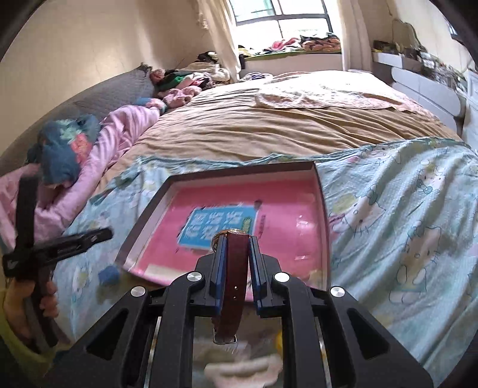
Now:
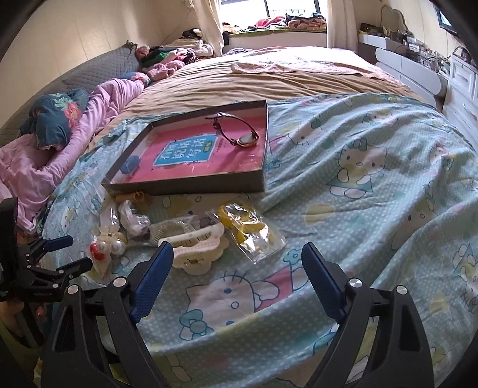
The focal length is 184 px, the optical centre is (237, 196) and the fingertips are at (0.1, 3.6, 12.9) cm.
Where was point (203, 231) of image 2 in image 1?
[259, 363]
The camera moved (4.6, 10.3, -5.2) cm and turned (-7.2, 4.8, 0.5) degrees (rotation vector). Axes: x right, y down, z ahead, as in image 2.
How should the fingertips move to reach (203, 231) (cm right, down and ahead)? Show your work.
Match in image 1: (259, 363)
Lens distortion: too large to triangulate
Depth by eye ≈ 18.8 cm
Right of the camera ≈ -3.6 cm
Down from the camera ≈ 3.7 cm
From the fingertips = (right, down, depth) - fingertips = (-3.6, 3.7, 18.8) - (0.1, 3.6, 12.9) = (-3.7, 0.1, 5.9) cm
Would closing now pinch that exact spot? no
